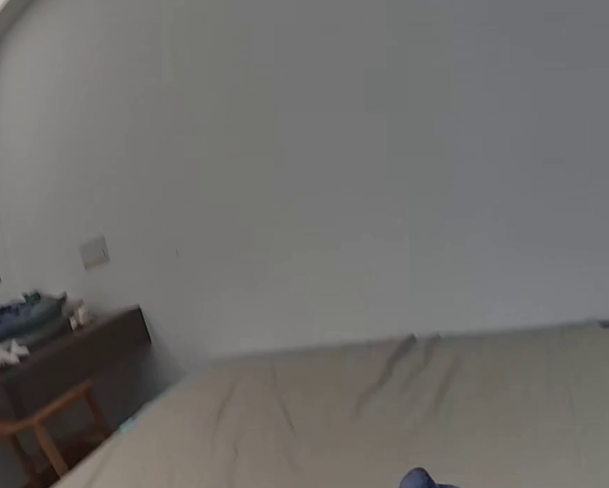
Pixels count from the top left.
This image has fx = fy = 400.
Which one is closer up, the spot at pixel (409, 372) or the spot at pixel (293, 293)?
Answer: spot at pixel (409, 372)
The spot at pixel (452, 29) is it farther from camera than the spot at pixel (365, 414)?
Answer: yes
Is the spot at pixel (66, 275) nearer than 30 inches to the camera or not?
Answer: no
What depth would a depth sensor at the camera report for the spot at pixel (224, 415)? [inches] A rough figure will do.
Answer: 34
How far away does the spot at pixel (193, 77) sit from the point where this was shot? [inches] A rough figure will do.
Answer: 47
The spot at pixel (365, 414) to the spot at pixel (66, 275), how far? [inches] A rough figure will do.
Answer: 58
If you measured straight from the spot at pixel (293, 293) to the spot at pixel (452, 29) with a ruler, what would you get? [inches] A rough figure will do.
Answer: 33
